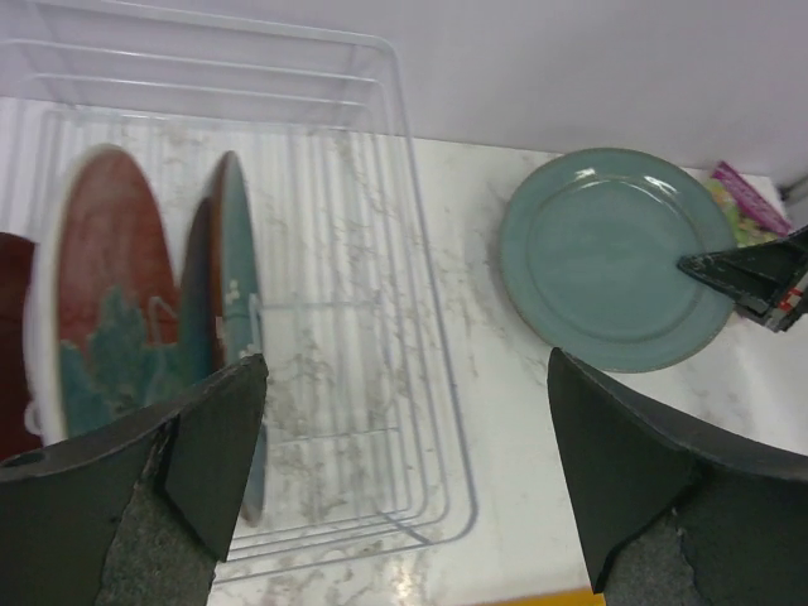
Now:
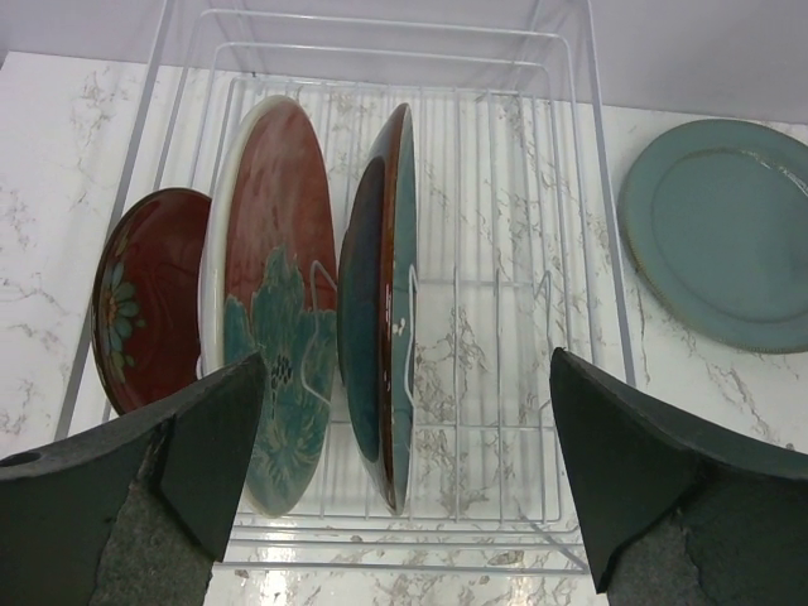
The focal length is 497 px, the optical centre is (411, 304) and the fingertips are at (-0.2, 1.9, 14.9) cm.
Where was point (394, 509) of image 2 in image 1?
[255, 527]
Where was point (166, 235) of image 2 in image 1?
out of view
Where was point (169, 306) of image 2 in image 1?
out of view
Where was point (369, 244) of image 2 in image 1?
[201, 281]
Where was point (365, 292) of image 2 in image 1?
[200, 326]
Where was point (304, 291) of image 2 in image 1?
[145, 326]
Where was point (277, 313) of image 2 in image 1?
[116, 352]
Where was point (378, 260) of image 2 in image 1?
[208, 296]
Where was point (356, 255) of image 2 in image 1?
[192, 291]
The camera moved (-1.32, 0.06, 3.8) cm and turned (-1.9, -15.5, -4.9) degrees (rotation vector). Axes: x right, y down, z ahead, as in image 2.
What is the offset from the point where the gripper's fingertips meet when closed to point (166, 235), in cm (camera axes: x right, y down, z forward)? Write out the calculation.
Same point in image 1: out of view, so can't triangulate
Depth by eye ≈ 27.8 cm
Right of the camera ≈ -13.9 cm
Down from the camera ≈ -3.9 cm
From the fingertips = (right, down, depth) - fingertips = (-13.9, -3.9, 27.8) - (-0.2, 1.9, 14.9) = (-13.7, -5.8, 12.9) cm
Between the fingers? no
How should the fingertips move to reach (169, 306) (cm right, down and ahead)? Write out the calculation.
Same point in image 1: out of view, so can't triangulate
Depth by eye ≈ 28.5 cm
Right of the camera = (x - centre x) · depth / focal length = (169 - 411) · 28.5 / 497 = -13.9 cm
Down from the camera = (y - centre y) · depth / focal length = (306 - 304) · 28.5 / 497 = 0.1 cm
From the fingertips = (right, down, depth) - fingertips = (-13.9, 0.1, 28.5) - (-0.2, 1.9, 14.9) = (-13.7, -1.8, 13.6) cm
Between the fingers? no
